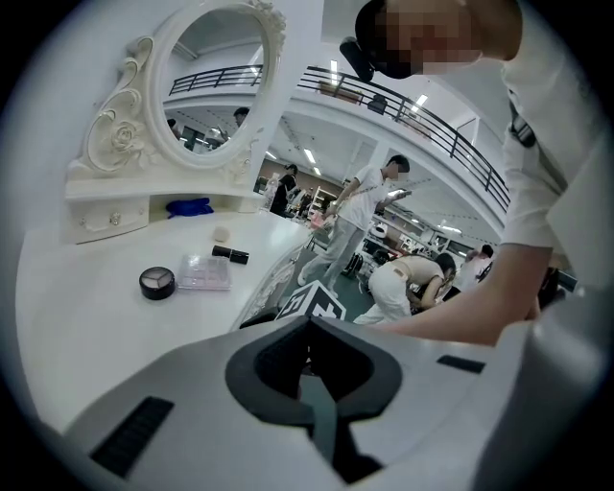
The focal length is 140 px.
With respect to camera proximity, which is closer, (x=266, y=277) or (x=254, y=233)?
(x=266, y=277)

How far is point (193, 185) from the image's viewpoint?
35.3 centimetres

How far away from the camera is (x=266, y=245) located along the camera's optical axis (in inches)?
16.50

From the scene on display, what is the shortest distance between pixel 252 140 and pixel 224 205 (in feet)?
1.119

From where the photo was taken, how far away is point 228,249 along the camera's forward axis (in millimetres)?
273

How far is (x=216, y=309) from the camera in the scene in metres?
0.169

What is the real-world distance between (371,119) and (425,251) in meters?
2.903

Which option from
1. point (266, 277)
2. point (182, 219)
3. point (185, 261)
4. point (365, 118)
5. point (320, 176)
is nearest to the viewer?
point (185, 261)

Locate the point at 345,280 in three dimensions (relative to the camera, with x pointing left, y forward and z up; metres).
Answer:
(-0.643, 2.279, -0.573)

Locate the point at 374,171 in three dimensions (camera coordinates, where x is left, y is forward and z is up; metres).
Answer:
(-0.645, 1.209, 0.702)

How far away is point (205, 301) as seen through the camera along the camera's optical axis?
171mm

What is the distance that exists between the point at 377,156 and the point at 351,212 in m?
1.818

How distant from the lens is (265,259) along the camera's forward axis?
344 millimetres

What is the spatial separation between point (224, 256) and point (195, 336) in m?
0.168

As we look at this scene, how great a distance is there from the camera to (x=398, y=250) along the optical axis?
266.8 cm

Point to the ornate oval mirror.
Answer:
(212, 82)

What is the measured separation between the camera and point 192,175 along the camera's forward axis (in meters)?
0.385

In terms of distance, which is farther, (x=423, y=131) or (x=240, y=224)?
(x=423, y=131)
